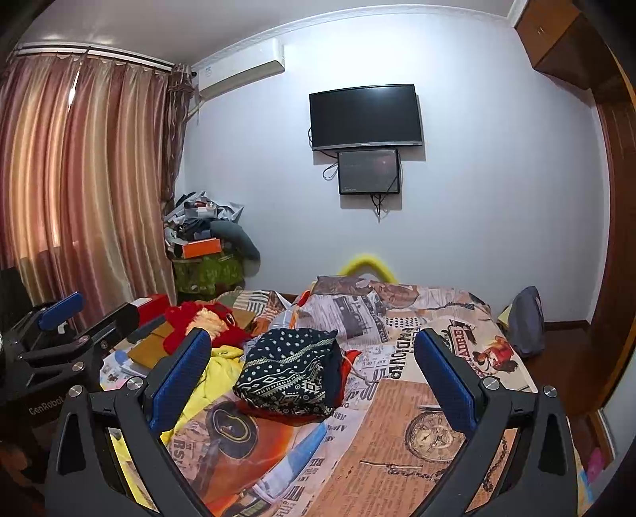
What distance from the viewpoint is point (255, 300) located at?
1.243m

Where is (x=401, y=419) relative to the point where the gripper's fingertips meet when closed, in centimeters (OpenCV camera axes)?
(17.0, 25.7, 23.7)

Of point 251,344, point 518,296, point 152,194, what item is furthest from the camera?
point 152,194

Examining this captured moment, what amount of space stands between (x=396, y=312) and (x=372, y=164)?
0.989m

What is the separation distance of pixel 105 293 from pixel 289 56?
2226 millimetres

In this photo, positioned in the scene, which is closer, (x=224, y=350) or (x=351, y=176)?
(x=224, y=350)

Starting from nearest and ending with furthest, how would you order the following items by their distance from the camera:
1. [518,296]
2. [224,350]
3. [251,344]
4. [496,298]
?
[224,350] → [251,344] → [518,296] → [496,298]

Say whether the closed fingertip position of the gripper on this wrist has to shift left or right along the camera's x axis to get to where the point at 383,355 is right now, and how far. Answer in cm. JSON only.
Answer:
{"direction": "right", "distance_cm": 19.4}

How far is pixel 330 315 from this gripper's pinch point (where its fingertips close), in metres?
0.664

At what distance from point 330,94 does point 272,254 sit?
1.283 metres

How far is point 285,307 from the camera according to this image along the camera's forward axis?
118.7cm

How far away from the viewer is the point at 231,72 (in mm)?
1494

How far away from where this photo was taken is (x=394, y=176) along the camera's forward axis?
138.0 cm

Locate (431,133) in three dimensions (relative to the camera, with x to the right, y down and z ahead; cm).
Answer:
(78.7, -83.4, 127.7)

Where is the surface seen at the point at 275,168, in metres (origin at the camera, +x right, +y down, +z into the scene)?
(-0.262, -0.710, 1.726)

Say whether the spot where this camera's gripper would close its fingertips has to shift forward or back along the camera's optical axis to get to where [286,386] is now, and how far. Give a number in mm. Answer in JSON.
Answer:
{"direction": "forward", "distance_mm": 297}

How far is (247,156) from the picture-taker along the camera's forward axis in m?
1.782

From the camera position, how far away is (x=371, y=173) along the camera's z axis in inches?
56.07

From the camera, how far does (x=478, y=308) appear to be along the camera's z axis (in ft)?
2.448

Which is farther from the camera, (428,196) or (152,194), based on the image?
(152,194)

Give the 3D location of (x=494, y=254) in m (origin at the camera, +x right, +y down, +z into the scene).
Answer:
(1.245, -0.056, 1.309)

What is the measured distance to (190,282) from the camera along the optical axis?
1641mm

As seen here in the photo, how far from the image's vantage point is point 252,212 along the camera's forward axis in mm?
1883

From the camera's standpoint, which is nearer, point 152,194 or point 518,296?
point 518,296

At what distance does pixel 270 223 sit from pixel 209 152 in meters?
0.905

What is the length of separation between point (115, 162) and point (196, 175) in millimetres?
828

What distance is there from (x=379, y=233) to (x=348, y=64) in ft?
4.169
